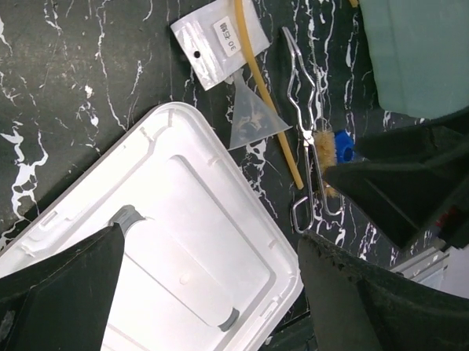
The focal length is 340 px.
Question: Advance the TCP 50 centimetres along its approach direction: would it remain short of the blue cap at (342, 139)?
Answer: no

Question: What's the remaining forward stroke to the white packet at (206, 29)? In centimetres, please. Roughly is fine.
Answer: approximately 20 centimetres

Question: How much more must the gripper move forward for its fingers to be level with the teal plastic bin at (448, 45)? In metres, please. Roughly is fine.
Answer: approximately 0.25 metres

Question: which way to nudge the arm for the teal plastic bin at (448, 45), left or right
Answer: right

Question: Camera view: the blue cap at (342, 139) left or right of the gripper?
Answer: right

